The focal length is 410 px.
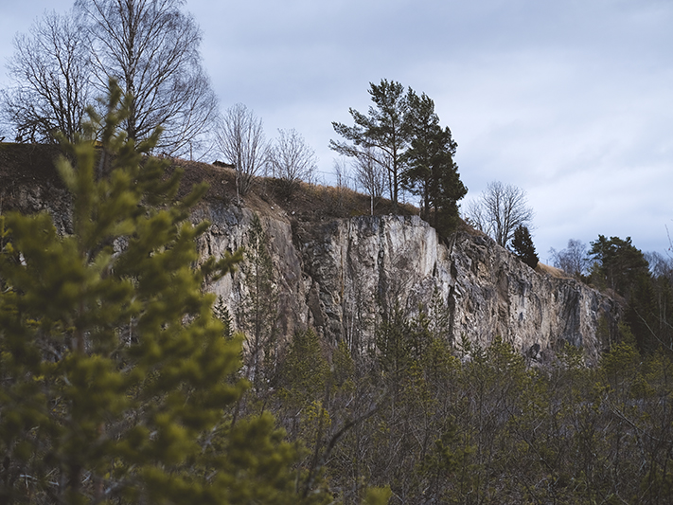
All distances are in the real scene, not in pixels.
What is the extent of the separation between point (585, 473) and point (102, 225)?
4623 mm

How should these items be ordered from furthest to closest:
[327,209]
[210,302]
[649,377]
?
[327,209]
[649,377]
[210,302]

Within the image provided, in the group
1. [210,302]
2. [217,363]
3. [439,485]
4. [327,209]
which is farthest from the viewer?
[327,209]

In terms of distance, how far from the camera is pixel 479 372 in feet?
23.4

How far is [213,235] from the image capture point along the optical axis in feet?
50.5

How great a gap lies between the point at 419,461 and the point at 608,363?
8.19 m

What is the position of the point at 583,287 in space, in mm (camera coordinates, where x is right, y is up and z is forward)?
(18428, -2613, 30665)

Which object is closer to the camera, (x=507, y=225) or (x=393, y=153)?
(x=393, y=153)

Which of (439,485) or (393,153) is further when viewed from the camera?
(393,153)

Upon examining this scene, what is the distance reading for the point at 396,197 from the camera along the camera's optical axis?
937 inches

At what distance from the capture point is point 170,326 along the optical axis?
4.96ft

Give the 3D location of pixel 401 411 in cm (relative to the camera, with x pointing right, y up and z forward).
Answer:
(103, -250, 650)

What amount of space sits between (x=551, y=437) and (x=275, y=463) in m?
6.57

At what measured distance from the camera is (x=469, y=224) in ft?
96.7

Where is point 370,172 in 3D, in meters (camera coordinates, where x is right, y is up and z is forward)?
(1.96, 4.56, 23.73)

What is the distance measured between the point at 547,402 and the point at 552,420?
53cm

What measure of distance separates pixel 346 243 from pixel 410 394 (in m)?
12.6

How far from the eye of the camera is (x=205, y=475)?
7.48 ft

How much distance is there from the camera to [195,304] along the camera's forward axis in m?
1.60

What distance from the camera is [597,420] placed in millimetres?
7178

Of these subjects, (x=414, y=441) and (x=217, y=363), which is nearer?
(x=217, y=363)

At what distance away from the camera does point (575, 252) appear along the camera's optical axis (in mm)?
58889

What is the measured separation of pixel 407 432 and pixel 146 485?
406 cm
